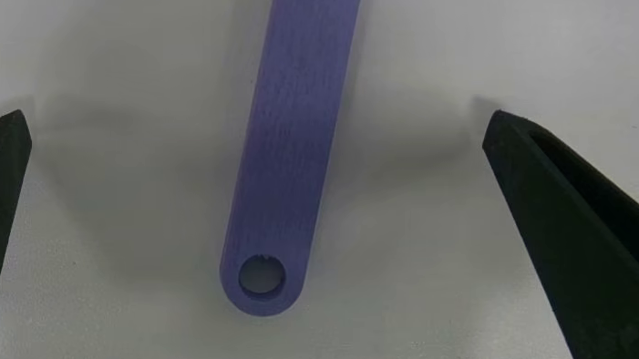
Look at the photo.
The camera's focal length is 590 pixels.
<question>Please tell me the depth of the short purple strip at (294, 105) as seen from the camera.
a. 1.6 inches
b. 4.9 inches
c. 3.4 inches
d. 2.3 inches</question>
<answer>b</answer>
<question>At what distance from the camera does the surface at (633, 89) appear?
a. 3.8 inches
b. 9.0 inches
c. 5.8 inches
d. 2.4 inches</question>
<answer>c</answer>
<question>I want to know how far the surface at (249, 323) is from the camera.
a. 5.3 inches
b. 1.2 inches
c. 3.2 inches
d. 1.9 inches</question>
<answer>a</answer>
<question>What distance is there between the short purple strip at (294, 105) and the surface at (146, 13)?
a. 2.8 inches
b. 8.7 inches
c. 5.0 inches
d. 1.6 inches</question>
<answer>d</answer>
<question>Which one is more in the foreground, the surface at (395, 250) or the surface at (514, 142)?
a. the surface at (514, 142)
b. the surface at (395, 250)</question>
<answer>a</answer>
